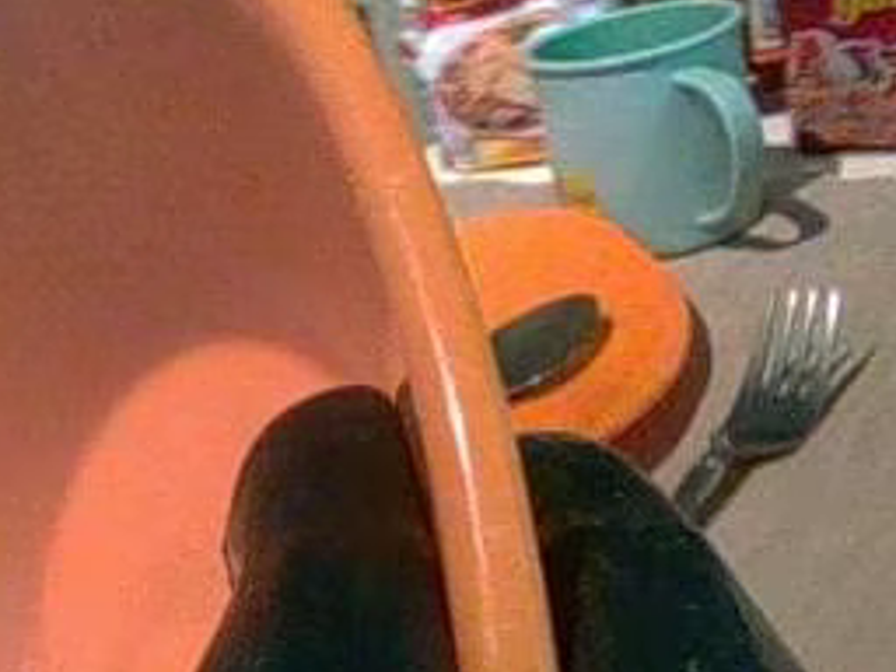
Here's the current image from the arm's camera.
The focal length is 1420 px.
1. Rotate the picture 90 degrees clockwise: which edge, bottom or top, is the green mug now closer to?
Bottom
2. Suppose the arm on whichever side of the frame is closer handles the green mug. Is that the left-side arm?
No
